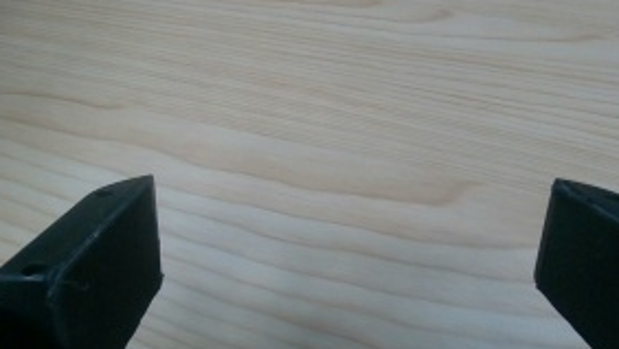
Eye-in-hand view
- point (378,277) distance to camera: 14.4 centimetres
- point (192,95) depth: 18.9 centimetres
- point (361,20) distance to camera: 21.9 centimetres
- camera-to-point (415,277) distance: 14.5 centimetres
